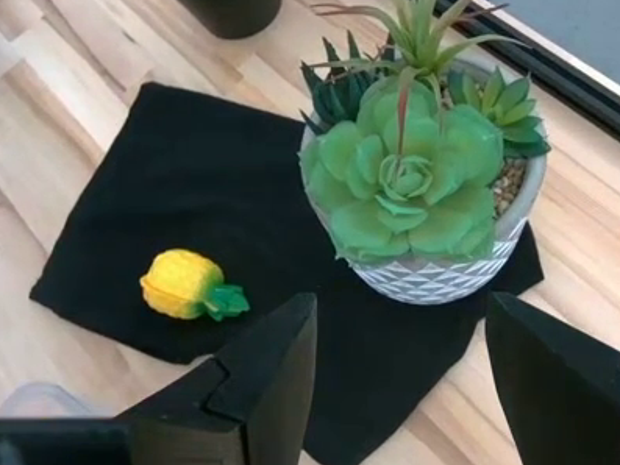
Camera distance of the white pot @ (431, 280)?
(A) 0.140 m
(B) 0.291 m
(B)
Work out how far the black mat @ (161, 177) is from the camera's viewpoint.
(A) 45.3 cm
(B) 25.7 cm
(A)
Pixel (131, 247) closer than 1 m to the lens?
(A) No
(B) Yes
(B)
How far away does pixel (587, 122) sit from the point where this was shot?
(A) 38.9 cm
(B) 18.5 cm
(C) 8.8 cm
(A)
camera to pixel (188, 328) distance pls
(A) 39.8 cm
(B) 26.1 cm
(A)
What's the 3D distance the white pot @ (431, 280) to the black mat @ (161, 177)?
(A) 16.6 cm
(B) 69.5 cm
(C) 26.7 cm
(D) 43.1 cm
(C)
